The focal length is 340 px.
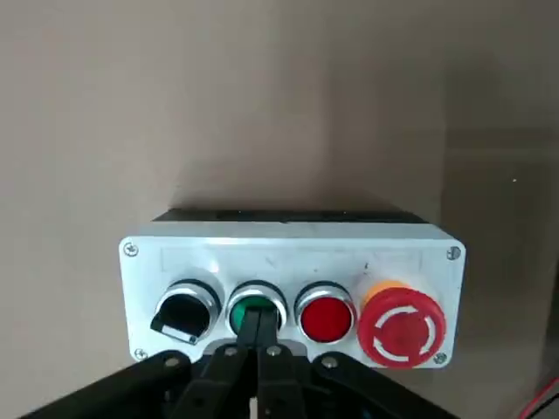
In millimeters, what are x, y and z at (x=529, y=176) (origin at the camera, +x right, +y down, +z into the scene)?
(161, -24, 217)

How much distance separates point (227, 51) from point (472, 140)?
0.162m

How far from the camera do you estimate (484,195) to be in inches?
8.68

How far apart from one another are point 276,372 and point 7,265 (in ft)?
0.783

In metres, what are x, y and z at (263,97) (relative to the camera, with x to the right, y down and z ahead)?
(-0.011, -0.072, 0.209)

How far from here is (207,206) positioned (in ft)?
0.739

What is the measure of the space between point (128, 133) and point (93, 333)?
150 mm

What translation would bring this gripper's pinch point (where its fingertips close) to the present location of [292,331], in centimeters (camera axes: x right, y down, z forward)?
(1.4, 0.7, 1.2)

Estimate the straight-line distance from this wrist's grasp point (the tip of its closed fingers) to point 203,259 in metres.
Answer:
0.042

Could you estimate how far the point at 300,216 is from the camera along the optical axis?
0.733ft

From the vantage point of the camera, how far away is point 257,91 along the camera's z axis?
0.683 feet

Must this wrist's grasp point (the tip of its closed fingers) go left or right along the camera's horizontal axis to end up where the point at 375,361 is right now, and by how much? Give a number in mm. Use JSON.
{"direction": "right", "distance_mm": 52}

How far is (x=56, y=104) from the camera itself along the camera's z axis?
0.695 ft

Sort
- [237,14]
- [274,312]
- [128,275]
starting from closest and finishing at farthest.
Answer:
[274,312]
[128,275]
[237,14]

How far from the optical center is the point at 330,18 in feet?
0.650

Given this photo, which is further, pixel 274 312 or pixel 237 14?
pixel 237 14

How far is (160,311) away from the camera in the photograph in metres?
0.154

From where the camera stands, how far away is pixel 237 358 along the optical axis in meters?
0.106

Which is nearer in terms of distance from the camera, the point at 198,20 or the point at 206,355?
the point at 206,355

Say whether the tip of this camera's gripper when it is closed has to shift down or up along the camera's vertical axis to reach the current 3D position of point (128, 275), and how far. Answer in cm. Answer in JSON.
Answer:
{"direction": "up", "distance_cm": 2.0}

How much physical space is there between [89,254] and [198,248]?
117 millimetres

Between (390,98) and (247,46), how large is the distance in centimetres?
9.3

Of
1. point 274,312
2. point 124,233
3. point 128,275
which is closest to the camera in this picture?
point 274,312

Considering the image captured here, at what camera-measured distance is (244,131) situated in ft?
0.702

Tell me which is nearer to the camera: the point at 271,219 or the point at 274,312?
the point at 274,312

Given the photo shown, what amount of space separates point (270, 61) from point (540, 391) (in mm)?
306

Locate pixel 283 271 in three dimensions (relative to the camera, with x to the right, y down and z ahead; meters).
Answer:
(0.001, 0.028, 0.166)
